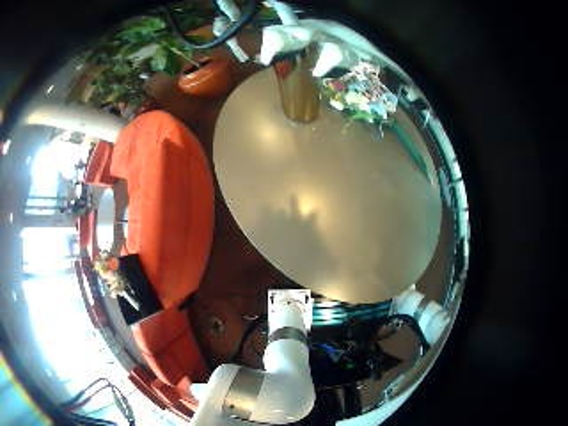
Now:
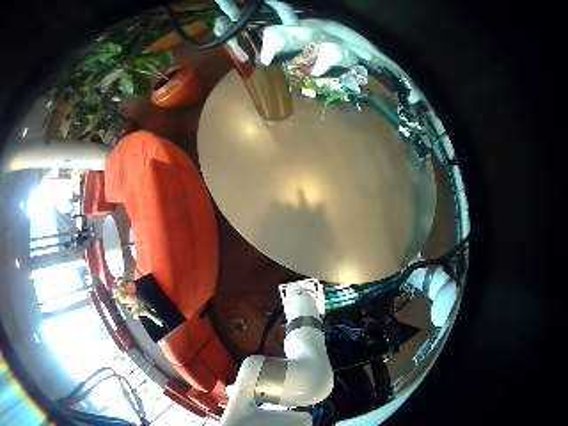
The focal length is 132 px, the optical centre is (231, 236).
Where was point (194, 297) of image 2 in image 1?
[176, 287]
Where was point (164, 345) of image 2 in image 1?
[136, 329]
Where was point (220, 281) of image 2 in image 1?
[206, 276]
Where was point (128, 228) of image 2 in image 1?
[126, 204]
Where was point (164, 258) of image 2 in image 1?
[154, 241]
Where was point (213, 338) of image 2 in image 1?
[188, 332]
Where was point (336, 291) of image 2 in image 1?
[323, 308]
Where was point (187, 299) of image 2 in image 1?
[169, 287]
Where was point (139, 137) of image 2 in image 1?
[157, 116]
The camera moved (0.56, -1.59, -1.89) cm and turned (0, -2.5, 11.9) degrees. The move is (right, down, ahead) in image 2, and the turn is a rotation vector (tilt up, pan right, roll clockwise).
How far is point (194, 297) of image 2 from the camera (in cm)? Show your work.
Same point in image 1: (176, 287)
Lens distortion: small
Without the rotation = (176, 287) rotated by (0, 2.5, -11.9) degrees = (194, 296)
Disparity in y = 296 − 297 = -1 px, too small to triangulate
Depth ≈ 84.8 cm
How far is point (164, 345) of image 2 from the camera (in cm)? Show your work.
Same point in image 1: (136, 329)
Lens distortion: too large to triangulate
Depth ≈ 89.9 cm
